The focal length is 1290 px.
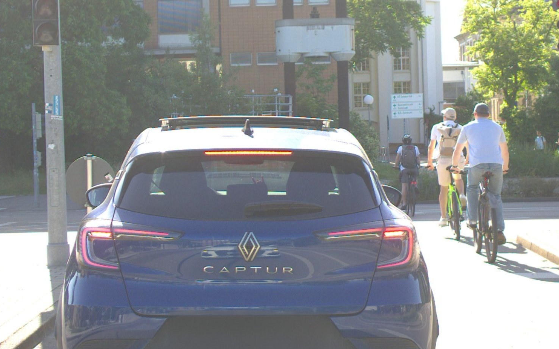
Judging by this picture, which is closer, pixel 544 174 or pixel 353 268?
pixel 353 268

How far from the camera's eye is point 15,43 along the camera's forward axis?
52401 mm

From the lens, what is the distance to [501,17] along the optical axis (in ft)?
257

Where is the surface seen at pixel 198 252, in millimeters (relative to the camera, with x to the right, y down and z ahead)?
(-352, 335, 5627)

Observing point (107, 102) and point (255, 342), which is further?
point (107, 102)

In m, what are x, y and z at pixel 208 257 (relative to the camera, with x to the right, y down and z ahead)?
(-0.31, 0.36, 5.64)

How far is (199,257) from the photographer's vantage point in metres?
5.63

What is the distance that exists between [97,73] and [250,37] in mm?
27561

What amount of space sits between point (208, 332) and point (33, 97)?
5242 cm

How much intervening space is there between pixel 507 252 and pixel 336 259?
9.33 m

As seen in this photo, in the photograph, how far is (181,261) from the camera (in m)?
5.65

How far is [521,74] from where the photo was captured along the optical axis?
76122 mm

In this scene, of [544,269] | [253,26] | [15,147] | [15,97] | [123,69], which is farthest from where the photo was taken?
[253,26]

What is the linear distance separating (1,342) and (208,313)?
353 cm

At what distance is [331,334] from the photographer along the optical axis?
5637 mm

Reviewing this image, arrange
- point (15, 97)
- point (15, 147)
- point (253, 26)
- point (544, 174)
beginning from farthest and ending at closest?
point (253, 26) → point (15, 147) → point (15, 97) → point (544, 174)

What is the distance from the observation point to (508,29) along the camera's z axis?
75849 millimetres

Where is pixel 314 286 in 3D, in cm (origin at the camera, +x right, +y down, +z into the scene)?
(15, 48, 562)

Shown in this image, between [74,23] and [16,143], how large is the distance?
273 inches

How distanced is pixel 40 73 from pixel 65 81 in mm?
1075

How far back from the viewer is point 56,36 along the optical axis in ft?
177

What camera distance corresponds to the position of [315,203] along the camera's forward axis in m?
5.79

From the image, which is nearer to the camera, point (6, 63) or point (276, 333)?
point (276, 333)
